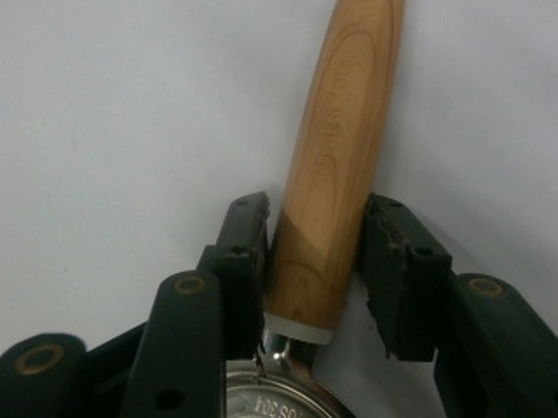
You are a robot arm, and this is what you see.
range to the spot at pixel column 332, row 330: 89 mm.
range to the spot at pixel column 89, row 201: 122 mm.
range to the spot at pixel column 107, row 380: 63 mm.
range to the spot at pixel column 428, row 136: 115 mm.
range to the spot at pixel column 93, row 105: 126 mm.
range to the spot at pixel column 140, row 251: 119 mm.
